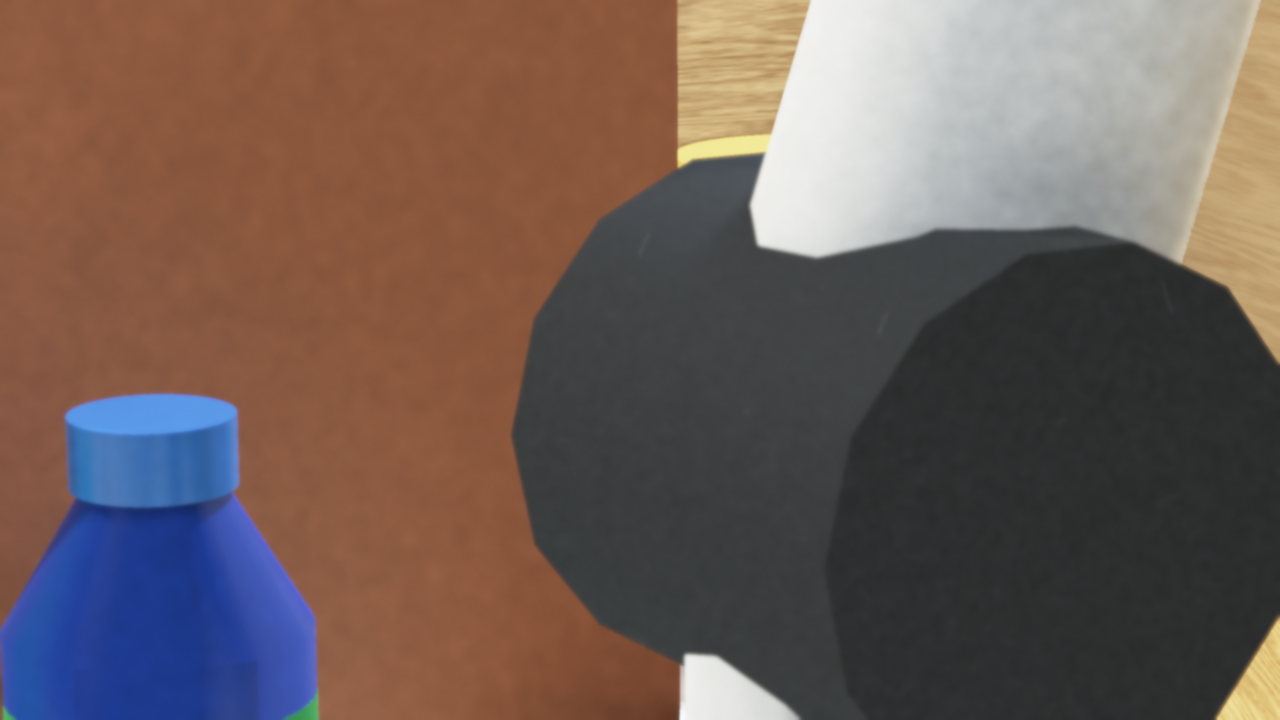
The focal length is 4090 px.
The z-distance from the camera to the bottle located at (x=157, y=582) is 71 cm.
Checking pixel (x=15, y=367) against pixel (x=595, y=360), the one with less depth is pixel (x=595, y=360).
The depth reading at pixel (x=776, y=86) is 487 cm.
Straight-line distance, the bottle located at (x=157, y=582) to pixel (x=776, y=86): 419 cm.
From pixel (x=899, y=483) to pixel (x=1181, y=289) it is 5 cm.
